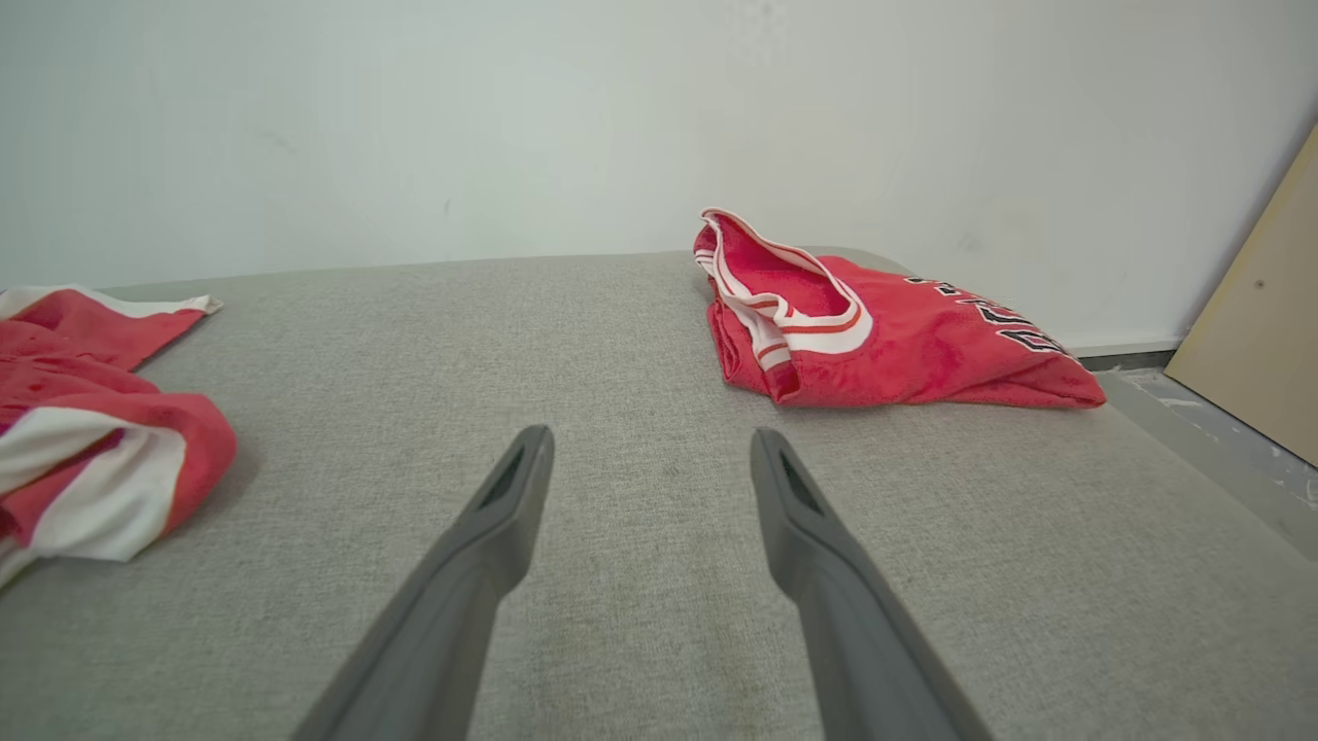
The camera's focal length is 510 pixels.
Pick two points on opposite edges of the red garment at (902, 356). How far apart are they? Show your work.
Physical size: about 19.4 cm
Endpoints: (715, 295), (1059, 407)
Size in pixels = sqrt((1059 - 715)^2 + (407 - 295)^2) = 362 px
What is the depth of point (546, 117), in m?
0.534
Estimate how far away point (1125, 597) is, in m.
0.183
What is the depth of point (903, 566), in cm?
18.7
